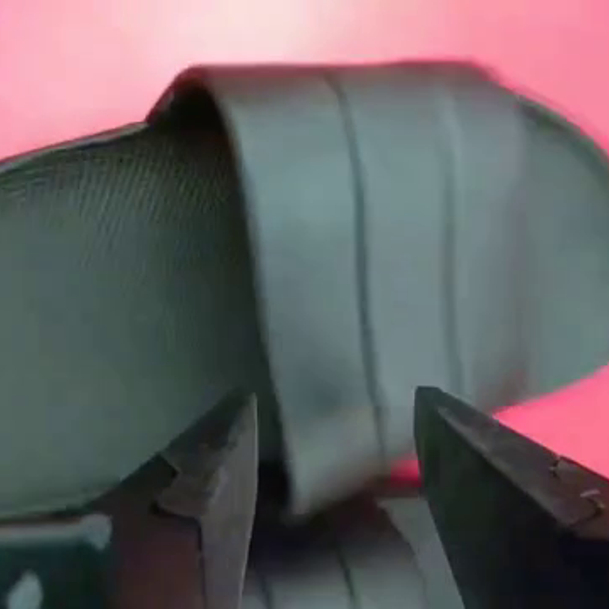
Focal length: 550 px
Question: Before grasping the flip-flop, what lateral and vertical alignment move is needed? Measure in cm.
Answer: right by 0.3 centimetres, up by 3.2 centimetres

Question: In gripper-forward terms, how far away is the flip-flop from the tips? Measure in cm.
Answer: 1.2 centimetres

